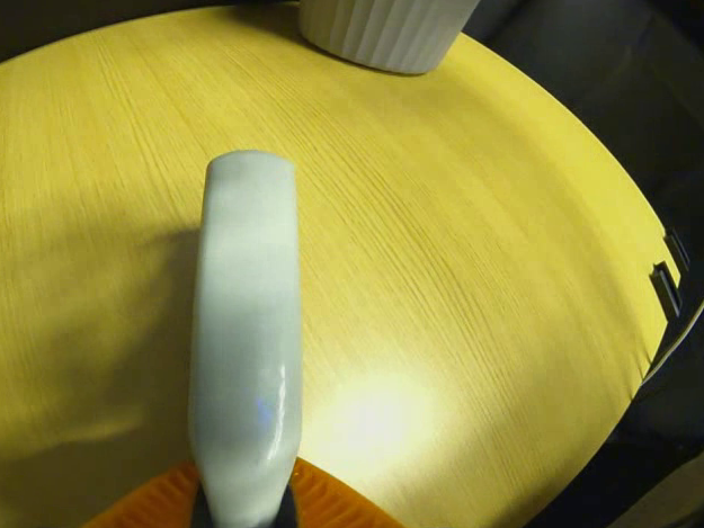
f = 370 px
Next, the distance between the white small broom near [246, 332] and the spot at [99, 176].
(A) 127mm (B) 199mm

B

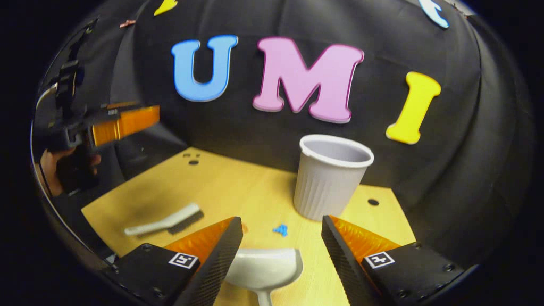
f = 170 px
Next, the distance between the spot at [358, 109] and the wooden desk near [217, 189].
(A) 612mm (B) 345mm

A

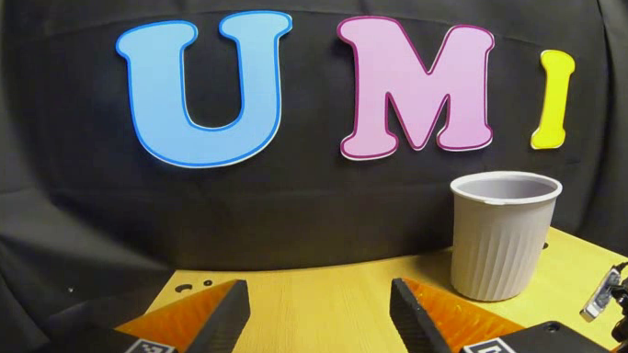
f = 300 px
Next, the distance between the ribbed white garbage bin near [504, 238] and the spot at [477, 151].
(A) 1161mm (B) 2230mm (C) 315mm (D) 604mm

C

